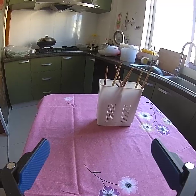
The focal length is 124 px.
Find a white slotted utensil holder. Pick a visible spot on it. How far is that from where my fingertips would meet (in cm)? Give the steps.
Where the fingertips would meet: pixel (99, 137), depth ≈ 13.1 cm
White slotted utensil holder: pixel (118, 105), depth ≈ 40.4 cm
Ahead = object depth − fingertip depth = 40.4 − 13.1 = 27.3 cm
Right of the fingertips ≈ 6.3 cm
Down from the fingertips ≈ -3.7 cm
Straight-line distance = √(ahead² + right² + down²) = √(27.3² + 6.3² + (-3.7)²) = 28.3 cm
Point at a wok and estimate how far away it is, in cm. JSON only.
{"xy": [46, 44], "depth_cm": 157.7}
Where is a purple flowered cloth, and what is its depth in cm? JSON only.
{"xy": [81, 151], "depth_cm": 33.6}
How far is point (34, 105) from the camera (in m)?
1.77
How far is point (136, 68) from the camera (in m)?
1.12
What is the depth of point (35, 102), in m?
1.78
